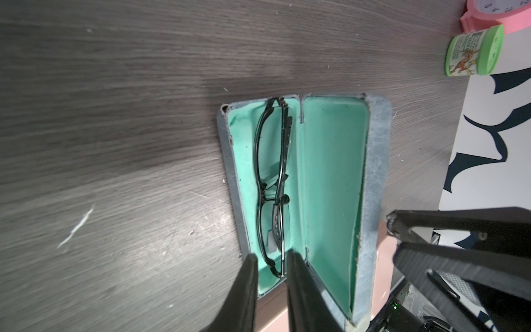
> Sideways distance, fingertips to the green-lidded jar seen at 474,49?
The sideways correction needed to align the end effector with the green-lidded jar seen at 474,49 is 32.9 cm right.
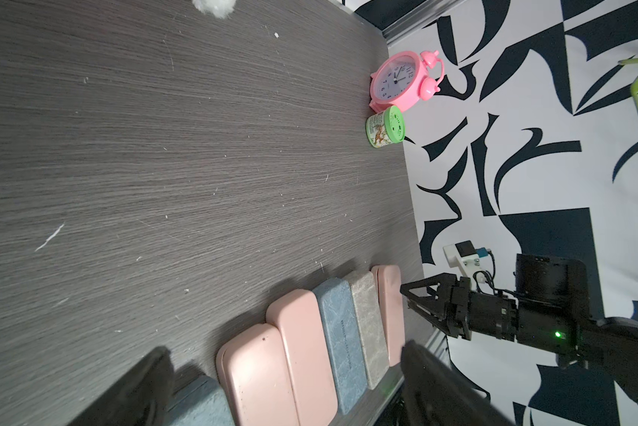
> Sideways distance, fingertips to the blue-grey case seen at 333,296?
The sideways correction needed to align the end effector with the blue-grey case seen at 333,296 is 7.1 cm right.
